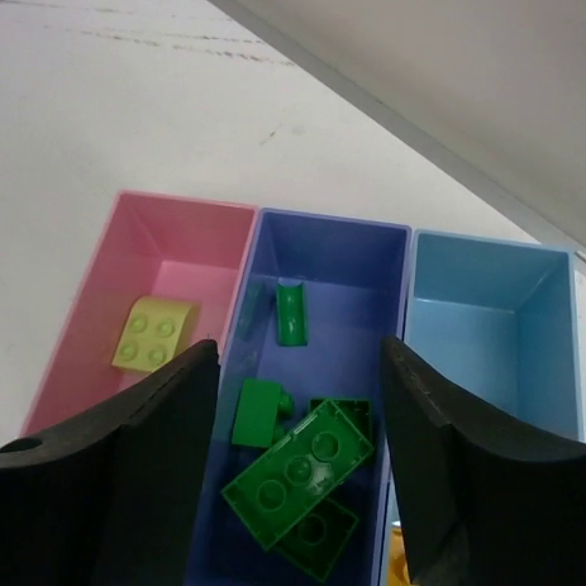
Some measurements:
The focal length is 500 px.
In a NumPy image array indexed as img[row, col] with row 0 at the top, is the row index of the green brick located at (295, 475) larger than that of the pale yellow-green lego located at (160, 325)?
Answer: yes
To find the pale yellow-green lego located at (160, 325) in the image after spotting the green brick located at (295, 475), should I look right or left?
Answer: left
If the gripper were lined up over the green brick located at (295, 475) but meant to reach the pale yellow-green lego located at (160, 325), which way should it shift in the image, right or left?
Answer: left
